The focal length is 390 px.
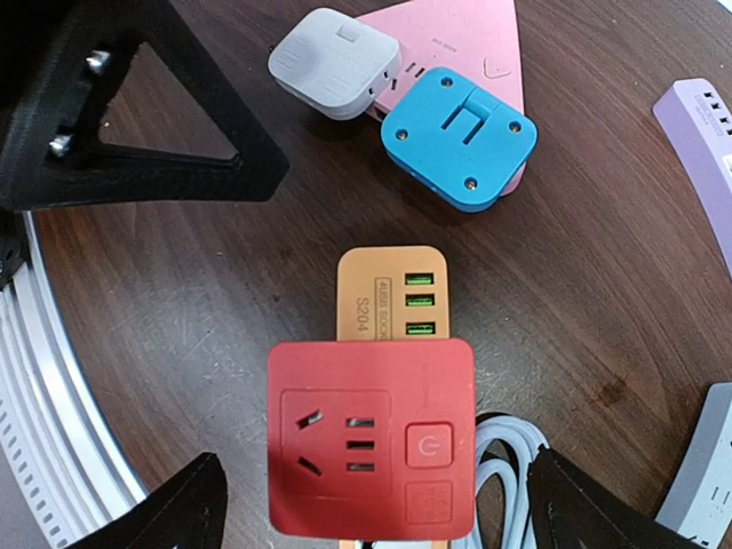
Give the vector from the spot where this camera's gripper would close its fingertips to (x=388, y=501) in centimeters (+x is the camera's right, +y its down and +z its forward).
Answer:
(0.3, 0.8, 0.1)

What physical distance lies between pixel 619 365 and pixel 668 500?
0.305 feet

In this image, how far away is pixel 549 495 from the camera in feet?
0.262

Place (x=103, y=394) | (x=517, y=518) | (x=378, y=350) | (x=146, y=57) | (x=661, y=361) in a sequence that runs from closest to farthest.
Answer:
(x=378, y=350) → (x=517, y=518) → (x=661, y=361) → (x=103, y=394) → (x=146, y=57)

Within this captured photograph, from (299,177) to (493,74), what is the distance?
0.125 metres

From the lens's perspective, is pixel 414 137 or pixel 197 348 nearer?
pixel 414 137

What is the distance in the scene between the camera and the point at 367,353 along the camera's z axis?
10.5 centimetres

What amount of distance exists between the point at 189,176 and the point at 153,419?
0.170m

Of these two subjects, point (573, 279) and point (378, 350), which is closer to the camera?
point (378, 350)

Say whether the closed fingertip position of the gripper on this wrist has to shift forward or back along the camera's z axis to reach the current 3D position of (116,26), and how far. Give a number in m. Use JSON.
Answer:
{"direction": "back", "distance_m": 0.032}

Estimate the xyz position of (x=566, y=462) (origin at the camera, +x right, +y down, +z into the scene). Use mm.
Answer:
(48, 47, 79)

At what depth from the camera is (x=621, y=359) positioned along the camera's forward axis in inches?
7.11

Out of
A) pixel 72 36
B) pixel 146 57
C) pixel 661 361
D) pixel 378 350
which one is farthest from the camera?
pixel 146 57

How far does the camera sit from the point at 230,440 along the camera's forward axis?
0.189 meters

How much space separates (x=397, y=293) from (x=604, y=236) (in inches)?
5.15

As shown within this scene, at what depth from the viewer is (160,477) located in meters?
0.186

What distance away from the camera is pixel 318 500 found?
94 millimetres

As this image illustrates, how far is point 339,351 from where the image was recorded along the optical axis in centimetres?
10.6

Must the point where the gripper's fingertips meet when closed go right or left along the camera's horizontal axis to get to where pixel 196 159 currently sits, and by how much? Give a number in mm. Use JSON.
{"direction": "left", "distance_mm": 53}

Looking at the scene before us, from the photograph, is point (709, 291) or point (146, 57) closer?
point (709, 291)

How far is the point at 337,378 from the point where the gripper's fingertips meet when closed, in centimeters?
3.0

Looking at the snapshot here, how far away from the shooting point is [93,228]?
0.229 m

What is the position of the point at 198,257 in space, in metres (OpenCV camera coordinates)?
(-0.103, -0.008, 0.215)

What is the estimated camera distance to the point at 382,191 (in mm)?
214

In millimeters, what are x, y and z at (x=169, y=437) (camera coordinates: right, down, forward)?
(-118, 96, 191)

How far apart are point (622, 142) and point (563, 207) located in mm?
74

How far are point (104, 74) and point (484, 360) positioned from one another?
193 millimetres
